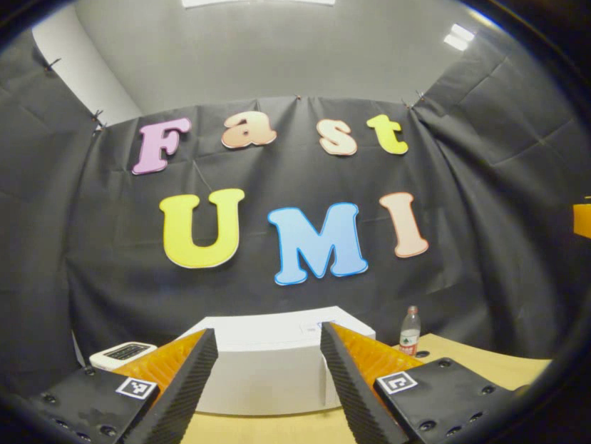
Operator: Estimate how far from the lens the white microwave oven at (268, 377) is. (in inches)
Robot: Approx. 14.4 in.
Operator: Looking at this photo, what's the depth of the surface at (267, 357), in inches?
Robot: Approx. 14.6 in.
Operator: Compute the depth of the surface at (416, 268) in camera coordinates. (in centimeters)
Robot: Approx. 87.1 cm.
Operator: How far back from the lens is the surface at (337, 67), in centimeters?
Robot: Approx. 192.2 cm.
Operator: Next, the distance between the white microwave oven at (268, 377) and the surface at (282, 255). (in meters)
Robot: Approx. 0.515 m.
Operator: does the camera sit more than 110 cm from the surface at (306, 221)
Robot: No.
